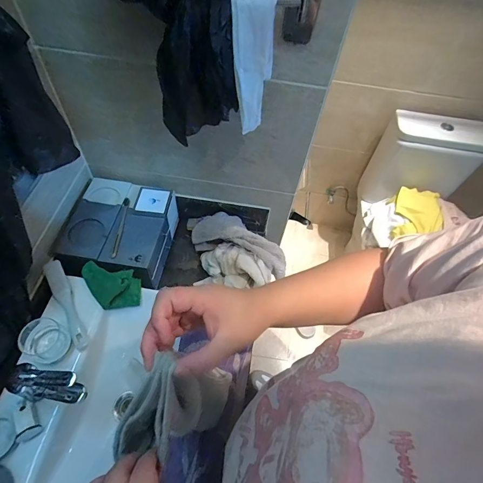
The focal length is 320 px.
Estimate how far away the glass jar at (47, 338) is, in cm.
61.7
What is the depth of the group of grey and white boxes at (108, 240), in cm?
85.1
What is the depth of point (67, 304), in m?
0.654
